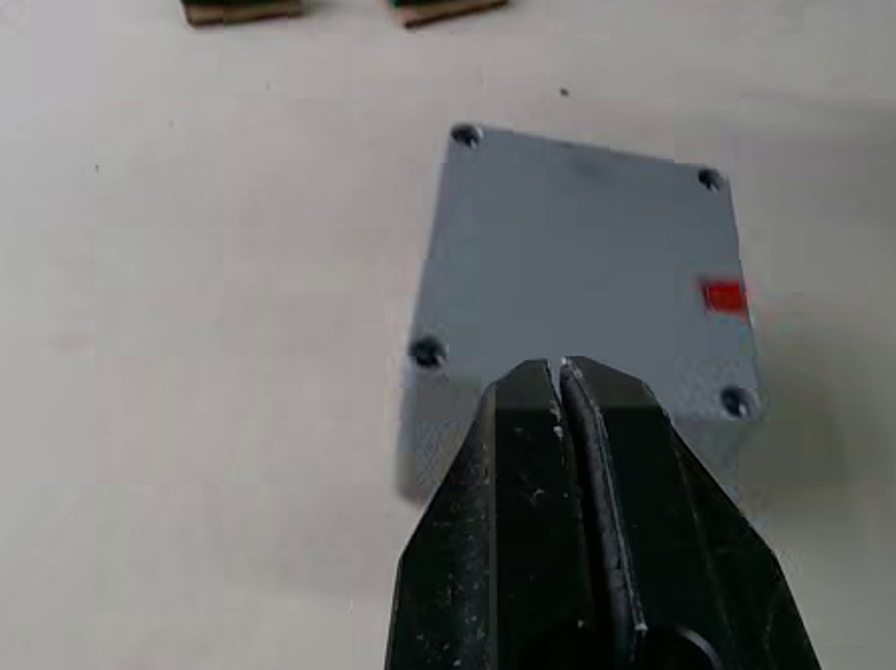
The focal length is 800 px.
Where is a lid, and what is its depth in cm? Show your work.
Location: (592, 266)
Opposite edges: (414, 309), (753, 340)
Apparent size = √((753 - 414)² + (340 - 309)²) = 340 px
Actual size ≈ 7.1 cm
Depth = focal length × actual size / apparent size = 800 × 7.1 / 340 = 16.7 cm
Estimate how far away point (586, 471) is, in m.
0.07
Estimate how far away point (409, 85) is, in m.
0.29
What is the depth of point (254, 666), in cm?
16.4
